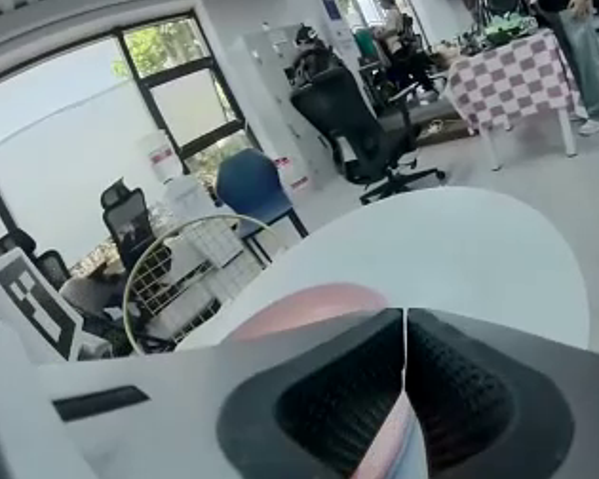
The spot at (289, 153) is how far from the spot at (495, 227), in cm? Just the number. 290
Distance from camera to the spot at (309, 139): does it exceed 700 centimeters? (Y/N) N.
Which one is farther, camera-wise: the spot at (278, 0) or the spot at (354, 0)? spot at (354, 0)
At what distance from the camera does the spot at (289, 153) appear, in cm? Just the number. 302
